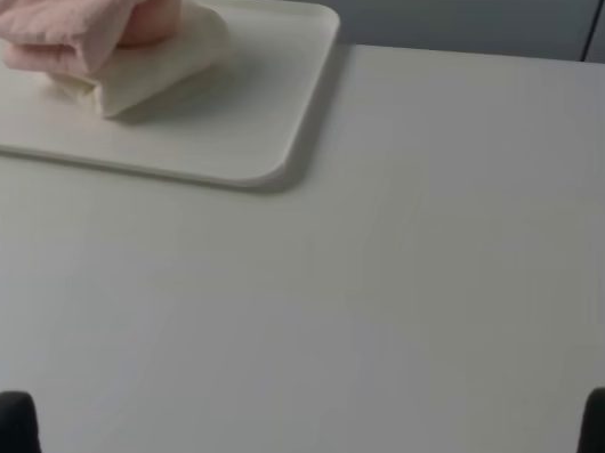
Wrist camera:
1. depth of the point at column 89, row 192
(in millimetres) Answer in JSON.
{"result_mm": 525}
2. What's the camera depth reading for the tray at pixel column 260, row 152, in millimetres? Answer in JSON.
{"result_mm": 555}
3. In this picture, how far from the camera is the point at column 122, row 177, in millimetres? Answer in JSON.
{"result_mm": 535}
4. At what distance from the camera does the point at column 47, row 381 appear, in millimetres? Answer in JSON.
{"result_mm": 414}
